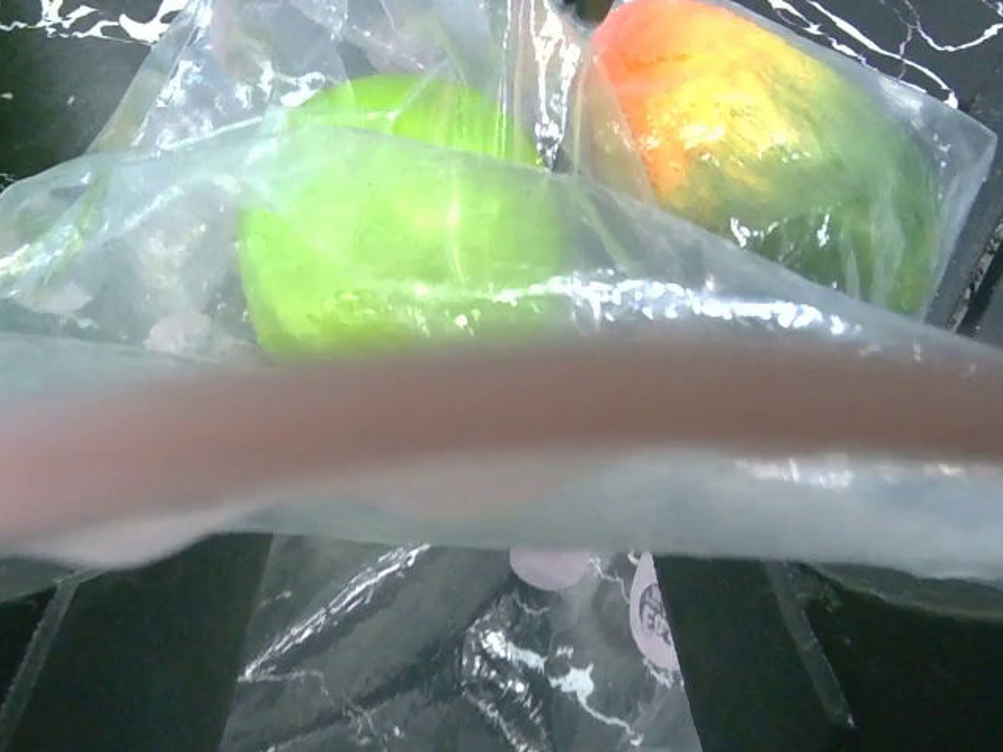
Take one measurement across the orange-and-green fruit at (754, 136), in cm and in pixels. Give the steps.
True span ≈ 11.3 cm
Edge pixels: (597, 58), (938, 229)
Span in pixels = sqrt((938 - 597)^2 + (229 - 58)^2) = 381 px
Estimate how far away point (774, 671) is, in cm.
8.6
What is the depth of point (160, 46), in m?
0.211
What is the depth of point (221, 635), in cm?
11.6
